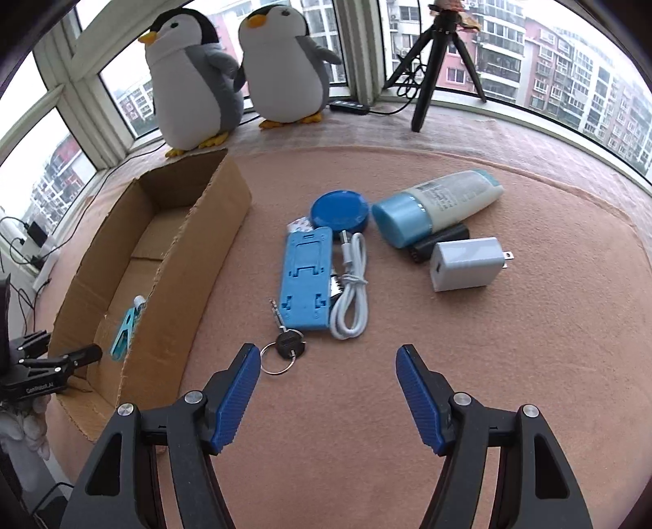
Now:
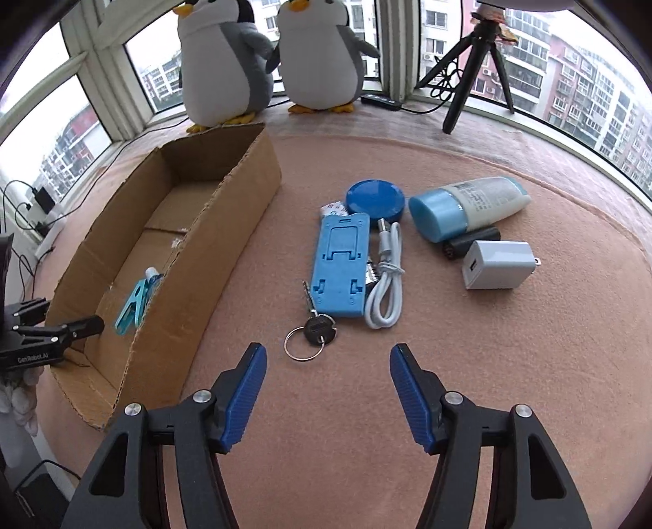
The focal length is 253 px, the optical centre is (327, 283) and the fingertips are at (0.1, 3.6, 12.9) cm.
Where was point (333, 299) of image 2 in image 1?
[299, 315]
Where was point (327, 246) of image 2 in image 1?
[292, 263]
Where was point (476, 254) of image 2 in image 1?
[440, 257]
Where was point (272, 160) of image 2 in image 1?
[238, 183]
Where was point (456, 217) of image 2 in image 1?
[418, 220]
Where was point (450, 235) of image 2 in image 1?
[414, 239]
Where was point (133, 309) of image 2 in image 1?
[126, 336]
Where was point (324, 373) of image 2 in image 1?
[297, 385]
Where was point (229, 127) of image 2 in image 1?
[197, 154]
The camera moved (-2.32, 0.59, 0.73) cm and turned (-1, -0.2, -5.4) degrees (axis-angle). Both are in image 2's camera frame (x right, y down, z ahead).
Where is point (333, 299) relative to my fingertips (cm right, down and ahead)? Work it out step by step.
Match in image 1: (299, 315)
Lens distortion: small
Corrected for the turn = (299, 315) rotated by (1, 0.2, 5.4) degrees = (297, 308)
Parallax in x = 297 - 333 = -36 px
Pixels from centre = 297 - 327 = -30 px
Depth = (focal length * move right - pixels from centre * move ahead) / parallax = (253 * (-2.32) - (-30) * 0.73) / (-36) = (-586.96 - (-21.9)) / (-36) = -565.06 / (-36) = 15.7 cm
Right of the camera = (x - centre x) * depth / focal length = (333 - 327) * 15.7 / 253 = 0.4 cm
Down from the camera = (y - centre y) * depth / focal length = (299 - 283) * 15.7 / 253 = 1.0 cm
From the fingertips = (right, down, depth) - fingertips = (0.4, 1.0, 15.7) - (0.1, 3.6, 12.9) = (0.3, -2.6, 2.8) cm
Would closing now pinch that exact spot? no
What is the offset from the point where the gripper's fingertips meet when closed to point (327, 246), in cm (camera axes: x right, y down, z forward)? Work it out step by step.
Match in image 1: (292, 263)
Lens distortion: small
Corrected for the turn = (292, 263) rotated by (1, 0.2, 5.4) degrees = (295, 255)
Parallax in x = 295 - 327 = -32 px
Pixels from centre = 295 - 327 = -32 px
Depth = (focal length * move right - pixels from centre * move ahead) / parallax = (253 * (-2.32) - (-32) * 0.73) / (-32) = (-586.96 - (-23.36)) / (-32) = -563.6 / (-32) = 17.6 cm
Right of the camera = (x - centre x) * depth / focal length = (327 - 327) * 17.6 / 253 = 0.0 cm
Down from the camera = (y - centre y) * depth / focal length = (246 - 283) * 17.6 / 253 = -2.6 cm
From the fingertips = (right, down, depth) - fingertips = (0.0, -2.6, 17.6) - (0.1, 3.6, 12.9) = (-0.1, -6.2, 4.7) cm
Would closing now pinch that exact spot? no
